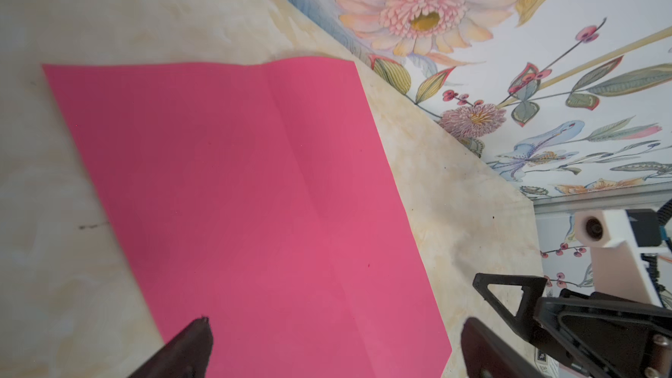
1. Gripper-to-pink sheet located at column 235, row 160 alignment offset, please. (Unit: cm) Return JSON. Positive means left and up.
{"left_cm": 6.0, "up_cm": 3.4}
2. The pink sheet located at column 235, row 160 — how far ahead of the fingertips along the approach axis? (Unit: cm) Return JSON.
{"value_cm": 8.0}
